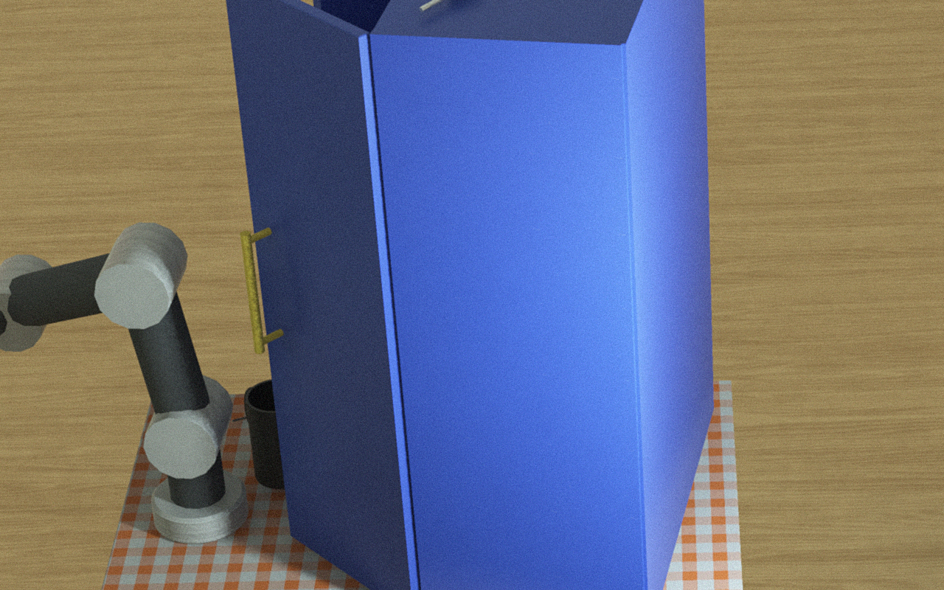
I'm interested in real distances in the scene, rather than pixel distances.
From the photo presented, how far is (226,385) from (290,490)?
6.840 feet

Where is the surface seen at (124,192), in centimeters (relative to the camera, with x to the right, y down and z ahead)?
(-71.8, -21.1, 583.1)

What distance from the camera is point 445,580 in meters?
2.98

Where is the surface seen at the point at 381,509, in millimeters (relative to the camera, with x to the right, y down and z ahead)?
(-95, 226, 2970)

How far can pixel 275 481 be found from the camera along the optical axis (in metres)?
3.23

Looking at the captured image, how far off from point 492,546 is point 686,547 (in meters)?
0.26

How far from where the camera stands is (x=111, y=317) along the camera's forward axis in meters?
3.02

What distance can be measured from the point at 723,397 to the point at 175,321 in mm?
690

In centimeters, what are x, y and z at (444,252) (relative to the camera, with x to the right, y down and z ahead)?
(-2.7, -4.2, 276.3)

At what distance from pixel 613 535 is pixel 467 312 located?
0.29 m

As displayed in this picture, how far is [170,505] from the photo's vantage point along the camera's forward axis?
10.372 feet

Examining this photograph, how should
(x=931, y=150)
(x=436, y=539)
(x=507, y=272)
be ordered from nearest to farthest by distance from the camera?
(x=507, y=272) → (x=436, y=539) → (x=931, y=150)

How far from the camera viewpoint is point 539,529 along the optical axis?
2.92 meters

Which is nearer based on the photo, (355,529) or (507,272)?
(507,272)

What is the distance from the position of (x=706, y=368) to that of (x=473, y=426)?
466 mm

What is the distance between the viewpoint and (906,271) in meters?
5.37

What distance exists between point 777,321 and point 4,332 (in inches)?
88.22

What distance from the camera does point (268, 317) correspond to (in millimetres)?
2997

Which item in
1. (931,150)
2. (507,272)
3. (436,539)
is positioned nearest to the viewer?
(507,272)

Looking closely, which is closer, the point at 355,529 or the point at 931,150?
the point at 355,529

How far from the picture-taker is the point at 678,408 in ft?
10.03

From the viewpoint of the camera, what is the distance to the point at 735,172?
5739 millimetres
